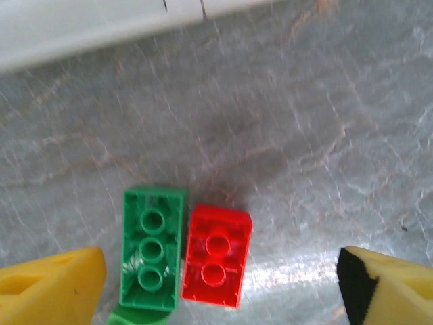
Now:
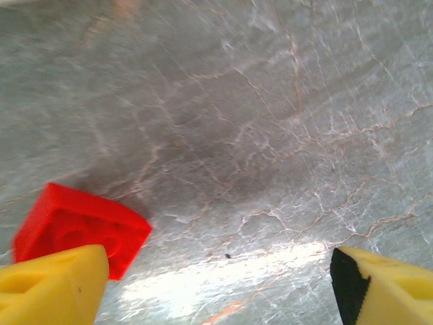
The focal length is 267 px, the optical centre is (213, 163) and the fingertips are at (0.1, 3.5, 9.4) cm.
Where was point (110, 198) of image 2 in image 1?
[301, 169]
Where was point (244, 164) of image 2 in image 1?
[426, 143]
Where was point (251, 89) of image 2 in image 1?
out of view
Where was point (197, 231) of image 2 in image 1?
[377, 202]
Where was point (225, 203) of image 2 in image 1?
[405, 178]
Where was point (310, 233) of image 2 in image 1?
out of view
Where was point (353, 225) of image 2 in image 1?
out of view
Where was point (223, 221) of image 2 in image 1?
[402, 195]
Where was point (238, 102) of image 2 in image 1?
[424, 84]
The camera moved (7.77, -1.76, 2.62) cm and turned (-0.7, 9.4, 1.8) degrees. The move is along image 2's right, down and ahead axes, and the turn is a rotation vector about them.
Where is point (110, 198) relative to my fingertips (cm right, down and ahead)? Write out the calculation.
Match in image 1: (301, 169)
Lens distortion: small
Without the rotation = (301, 169) rotated by (0.7, -9.4, -1.8) degrees = (255, 164)
Parallax in x = 255 − 110 = 145 px
Pixels from centre = 255 − 213 = 42 px
Depth = (focal length × move right − pixels from centre × move ahead) ÷ parallax = (267 × 7.77 − 42 × 2.62) ÷ 145 = (2074.59 − 110.04) ÷ 145 = 1964.55 ÷ 145 = 13.5 cm
Right of the camera = (x − centre x) × depth ÷ focal length = (110 − 213) × 13.5 ÷ 267 = -5.2 cm
Down from the camera = (y − centre y) × depth ÷ focal length = (198 − 163) × 13.5 ÷ 267 = 1.8 cm
Offset = (right, down, depth) − fingertips = (-5.2, 1.8, 13.5) − (0.1, 3.5, 9.4) = (-5.3, -1.7, 4.1) cm
If I closed now, would that point be between the fingertips? no
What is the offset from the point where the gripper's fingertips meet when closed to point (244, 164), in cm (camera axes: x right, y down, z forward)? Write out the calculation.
Match in image 1: (426, 143)
Lens distortion: small
Without the rotation = (426, 143) rotated by (0.7, -9.4, -1.8) degrees = (362, 137)
Parallax in x = 362 − 244 = 118 px
Pixels from centre = 362 − 213 = 149 px
Depth = (focal length × move right − pixels from centre × move ahead) ÷ parallax = (267 × 7.77 − 149 × 2.62) ÷ 118 = (2074.59 − 390.38) ÷ 118 = 1684.21 ÷ 118 = 14.3 cm
Right of the camera = (x − centre x) × depth ÷ focal length = (244 − 213) × 14.3 ÷ 267 = 1.7 cm
Down from the camera = (y − centre y) × depth ÷ focal length = (164 − 163) × 14.3 ÷ 267 = 0.1 cm
Offset = (right, down, depth) − fingertips = (1.7, 0.1, 14.3) − (0.1, 3.5, 9.4) = (1.6, -3.4, 4.9) cm
If I closed now, would that point be between the fingertips? no
